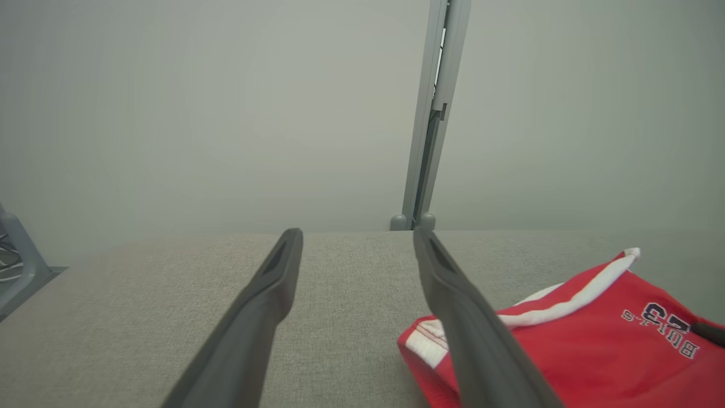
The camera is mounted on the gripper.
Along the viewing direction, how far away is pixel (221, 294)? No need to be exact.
27 cm

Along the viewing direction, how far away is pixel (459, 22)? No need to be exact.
52 cm

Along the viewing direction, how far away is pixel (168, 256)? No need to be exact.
33 cm

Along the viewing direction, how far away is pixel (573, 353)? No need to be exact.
20 cm

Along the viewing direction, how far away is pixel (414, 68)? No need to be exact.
54 cm

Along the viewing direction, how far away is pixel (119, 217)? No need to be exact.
65 cm

